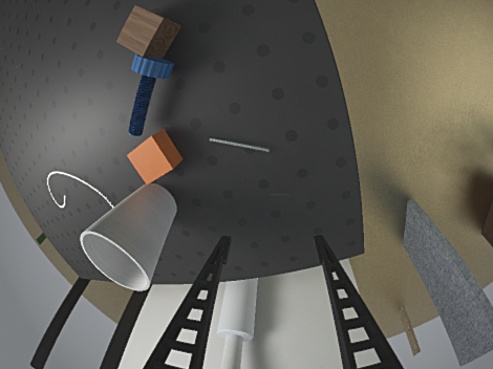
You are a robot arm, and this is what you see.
To center on point 95,99, the arm must translate left.
In the left-right direction, the block near 155,156 is displaced from the claw by 4 in left.
With respect to the gripper tips, the lateral displacement of the bolt near 146,88 is 4 in left.
The in-plane displacement between the gripper axis and the cup near 132,235 amounts to 5 in left and 0 in down.
Relative to the gripper, the driver bit near 239,144 is on the left.
Horizontally, the cube near 148,33 is offset from the gripper to the left.
